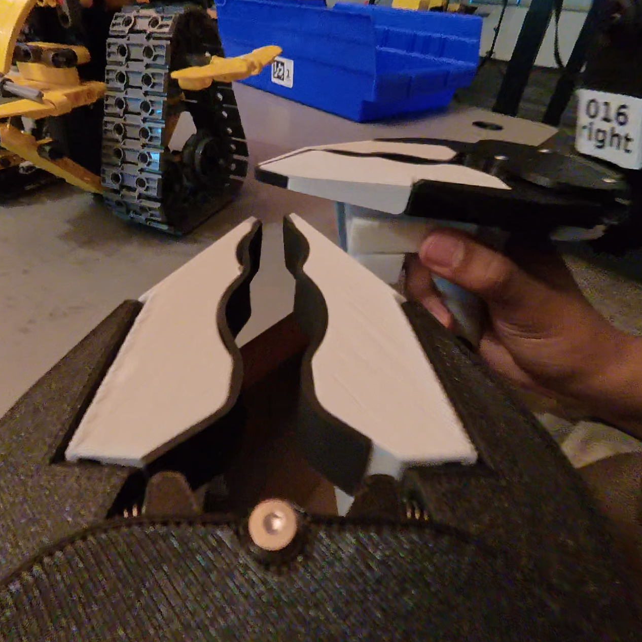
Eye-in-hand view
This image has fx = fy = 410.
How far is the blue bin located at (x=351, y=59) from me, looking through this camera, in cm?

39.3

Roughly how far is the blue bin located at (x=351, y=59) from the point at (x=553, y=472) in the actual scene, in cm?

43.7

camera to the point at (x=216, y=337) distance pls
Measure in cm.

8.5

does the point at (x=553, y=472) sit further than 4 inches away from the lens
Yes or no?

No.

